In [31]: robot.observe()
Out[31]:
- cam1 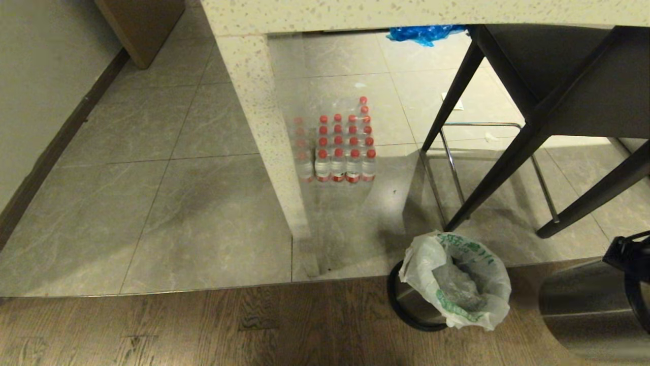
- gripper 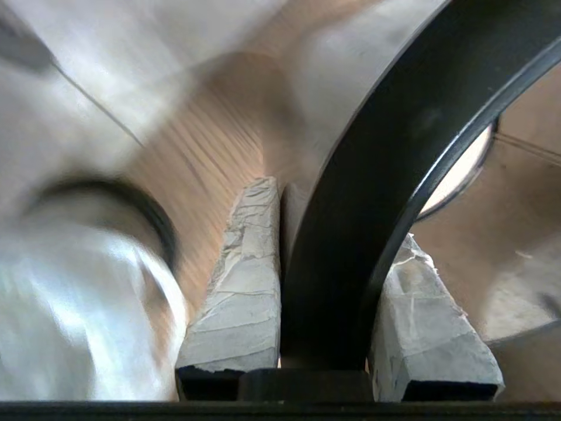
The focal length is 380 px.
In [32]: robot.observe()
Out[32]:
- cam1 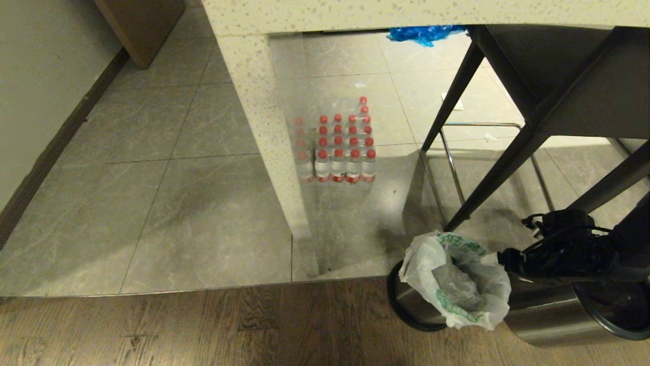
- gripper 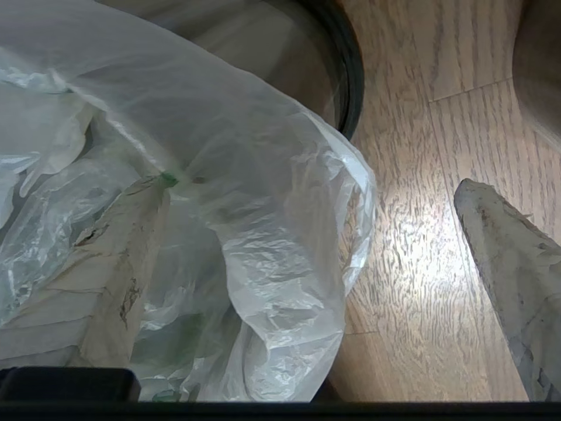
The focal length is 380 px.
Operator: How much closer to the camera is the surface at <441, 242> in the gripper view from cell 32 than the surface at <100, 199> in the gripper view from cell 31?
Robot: 83 millimeters.
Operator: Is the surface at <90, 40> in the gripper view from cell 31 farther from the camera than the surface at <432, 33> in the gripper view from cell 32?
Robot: Yes.
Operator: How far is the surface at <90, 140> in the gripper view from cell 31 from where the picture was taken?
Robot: 510 millimeters.
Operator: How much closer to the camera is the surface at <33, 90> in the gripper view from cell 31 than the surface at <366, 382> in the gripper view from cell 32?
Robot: 117 millimeters.
